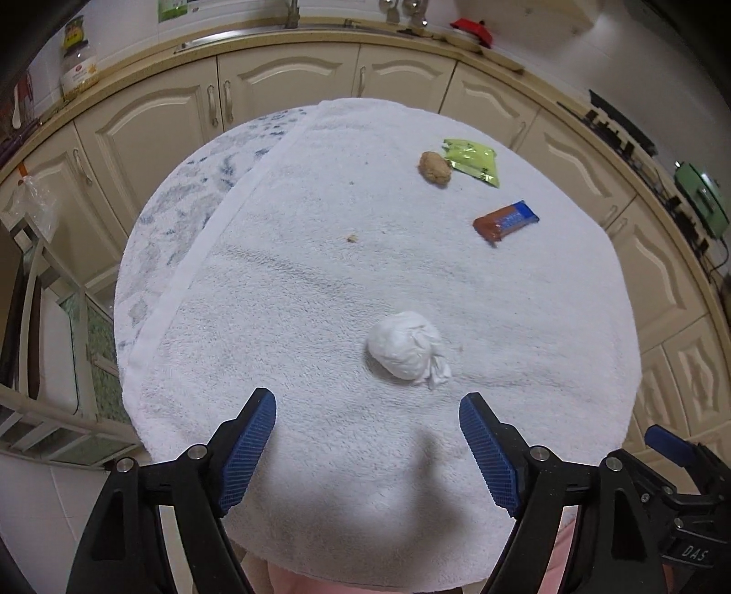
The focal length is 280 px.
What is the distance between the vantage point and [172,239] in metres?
0.198

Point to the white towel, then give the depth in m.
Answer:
(320,297), 0.189 m

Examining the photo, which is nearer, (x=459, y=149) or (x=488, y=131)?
(x=459, y=149)

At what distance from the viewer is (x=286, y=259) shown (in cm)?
19.8

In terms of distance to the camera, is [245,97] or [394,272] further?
[245,97]

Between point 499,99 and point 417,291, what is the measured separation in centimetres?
103.1

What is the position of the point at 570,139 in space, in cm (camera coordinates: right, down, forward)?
(63.6, -57.8, 58.3)

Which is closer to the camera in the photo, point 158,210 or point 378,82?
point 158,210

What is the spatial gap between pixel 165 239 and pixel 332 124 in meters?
0.243

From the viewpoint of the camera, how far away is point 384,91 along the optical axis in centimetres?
80.4

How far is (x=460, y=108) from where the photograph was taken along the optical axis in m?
0.872

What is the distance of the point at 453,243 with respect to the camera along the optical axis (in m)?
0.230

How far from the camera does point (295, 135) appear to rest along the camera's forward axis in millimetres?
280

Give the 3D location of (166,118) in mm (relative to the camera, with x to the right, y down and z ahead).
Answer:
(-606, -623, 533)

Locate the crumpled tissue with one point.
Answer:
[407,352]

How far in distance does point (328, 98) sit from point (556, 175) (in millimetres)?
815

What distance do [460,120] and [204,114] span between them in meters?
0.959

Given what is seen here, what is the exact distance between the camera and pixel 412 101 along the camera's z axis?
0.887m

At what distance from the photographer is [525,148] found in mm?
750
